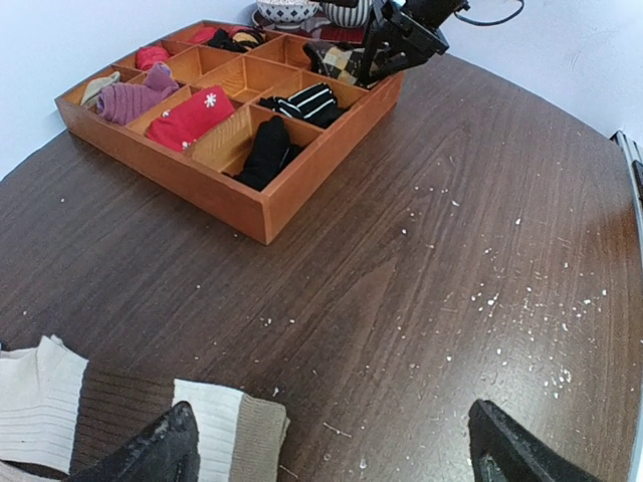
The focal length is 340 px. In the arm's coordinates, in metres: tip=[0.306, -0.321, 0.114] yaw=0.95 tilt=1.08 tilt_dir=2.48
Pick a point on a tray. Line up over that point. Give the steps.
Tray: at (251, 211)
Where the gripper would land: (321, 444)
Error right in the image ≈ -0.052 m
Error up in the image ≈ 0.142 m
Image right, in the arm's axes = (cos(yaw), sin(yaw)) = (cos(0.95), sin(0.95)) = (0.582, 0.813)
Image up, in the arm's axes = (-sin(yaw), cos(yaw)) = (-0.813, 0.582)
Move = error right · image right + error up · image up = -0.052 · (0.582, 0.813) + 0.142 · (-0.813, 0.582) = (-0.146, 0.040) m
New position = tip + move = (0.306, -0.321) + (-0.146, 0.040) = (0.160, -0.281) m
Length of the move = √((-0.146)² + 0.040²) = 0.151 m
Lined up to begin with (within 0.02 m)? 0.151 ≥ 0.02, so no
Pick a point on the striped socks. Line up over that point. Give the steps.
Striped socks: at (60, 412)
Where the gripper would land: (321, 444)
Error right in the image ≈ -0.173 m
Error up in the image ≈ -0.008 m (measured parallel to the ground, though from here the point appears above the landing spot)
Image right, in the arm's axes = (cos(yaw), sin(yaw)) = (cos(0.95), sin(0.95)) = (0.582, 0.813)
Image up, in the arm's axes = (-sin(yaw), cos(yaw)) = (-0.813, 0.582)
Move = error right · image right + error up · image up = -0.173 · (0.582, 0.813) + (-0.008) · (-0.813, 0.582) = (-0.094, -0.145) m
New position = tip + move = (0.306, -0.321) + (-0.094, -0.145) = (0.212, -0.466) m
Length of the move = √((-0.094)² + (-0.145)²) = 0.173 m
Lined up to begin with (within 0.02 m)? 0.173 ≥ 0.02, so no
